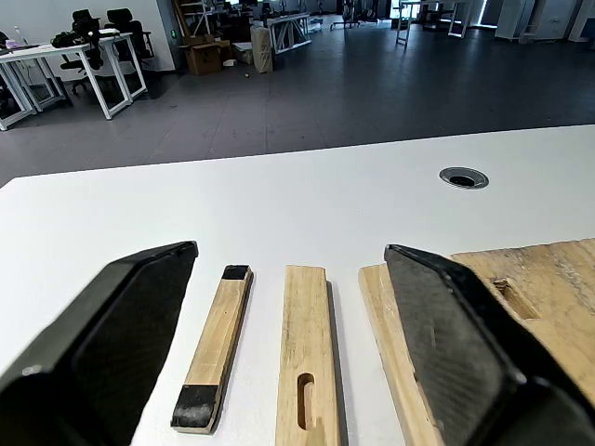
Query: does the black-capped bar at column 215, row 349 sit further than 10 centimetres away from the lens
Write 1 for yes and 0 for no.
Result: 1
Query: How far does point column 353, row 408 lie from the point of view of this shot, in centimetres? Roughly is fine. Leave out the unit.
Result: 18
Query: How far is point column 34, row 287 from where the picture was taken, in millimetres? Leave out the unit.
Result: 282
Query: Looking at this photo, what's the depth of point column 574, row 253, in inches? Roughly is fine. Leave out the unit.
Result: 9
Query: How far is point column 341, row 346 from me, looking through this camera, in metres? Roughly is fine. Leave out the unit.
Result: 0.21
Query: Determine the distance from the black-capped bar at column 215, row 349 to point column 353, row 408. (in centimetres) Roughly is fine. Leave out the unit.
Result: 10
